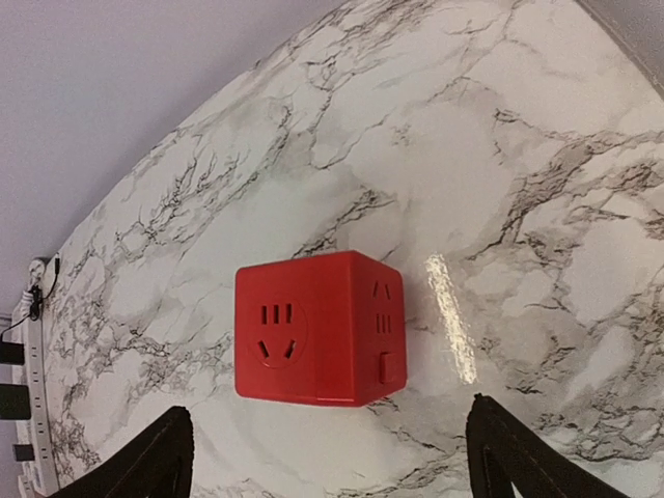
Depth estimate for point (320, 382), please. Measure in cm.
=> Approximately 12.6 cm.
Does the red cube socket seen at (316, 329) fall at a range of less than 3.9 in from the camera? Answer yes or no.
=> No.
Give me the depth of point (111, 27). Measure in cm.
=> Approximately 22.7 cm.
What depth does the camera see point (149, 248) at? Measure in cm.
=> Approximately 31.0 cm.
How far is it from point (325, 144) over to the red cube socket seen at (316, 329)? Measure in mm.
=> Approximately 136 mm.
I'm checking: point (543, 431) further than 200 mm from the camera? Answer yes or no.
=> No.
